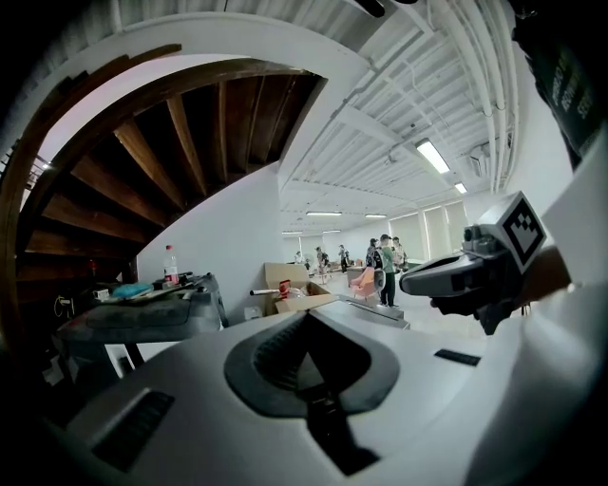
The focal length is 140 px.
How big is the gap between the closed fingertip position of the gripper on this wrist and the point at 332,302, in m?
0.91

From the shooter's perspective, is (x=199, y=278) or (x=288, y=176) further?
(x=288, y=176)

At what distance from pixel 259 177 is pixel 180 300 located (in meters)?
1.69

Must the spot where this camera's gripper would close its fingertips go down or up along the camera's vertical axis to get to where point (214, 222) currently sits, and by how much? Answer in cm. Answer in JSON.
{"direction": "up", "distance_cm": 26.6}

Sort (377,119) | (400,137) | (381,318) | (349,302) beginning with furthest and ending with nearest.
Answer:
1. (400,137)
2. (377,119)
3. (349,302)
4. (381,318)

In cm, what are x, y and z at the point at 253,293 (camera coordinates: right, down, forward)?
(-35.6, 36.8, 94.1)

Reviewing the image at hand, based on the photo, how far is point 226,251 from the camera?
1.50 meters

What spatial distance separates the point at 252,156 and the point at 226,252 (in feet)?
3.84

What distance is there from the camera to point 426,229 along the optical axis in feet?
14.78

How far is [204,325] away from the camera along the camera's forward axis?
14.86 inches

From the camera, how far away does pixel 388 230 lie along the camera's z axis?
552.2cm

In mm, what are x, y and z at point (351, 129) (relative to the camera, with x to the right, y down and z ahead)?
(592, -1382, 1444)

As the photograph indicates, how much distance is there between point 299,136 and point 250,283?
67.04 inches

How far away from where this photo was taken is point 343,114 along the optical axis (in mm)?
1009

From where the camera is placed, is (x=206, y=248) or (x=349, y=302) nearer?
(x=349, y=302)

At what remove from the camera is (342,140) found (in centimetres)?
165.1

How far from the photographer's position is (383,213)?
5.07 meters

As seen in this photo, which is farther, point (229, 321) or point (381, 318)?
point (229, 321)

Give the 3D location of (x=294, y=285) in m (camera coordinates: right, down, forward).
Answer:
(-0.115, 0.515, 1.634)

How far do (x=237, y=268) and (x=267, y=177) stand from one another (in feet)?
4.05

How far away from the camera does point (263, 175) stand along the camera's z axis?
69.36 inches

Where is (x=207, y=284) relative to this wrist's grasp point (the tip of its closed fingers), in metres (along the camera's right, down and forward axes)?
(-0.758, 0.281, 0.858)

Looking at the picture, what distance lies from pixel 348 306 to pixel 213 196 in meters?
1.71

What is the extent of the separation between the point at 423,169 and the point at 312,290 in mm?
3230

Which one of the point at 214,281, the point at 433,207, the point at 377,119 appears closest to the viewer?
the point at 214,281

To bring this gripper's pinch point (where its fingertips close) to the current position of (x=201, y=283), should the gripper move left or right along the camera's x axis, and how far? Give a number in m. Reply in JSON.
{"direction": "left", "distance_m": 0.778}

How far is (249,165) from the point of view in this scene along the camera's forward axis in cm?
158.9
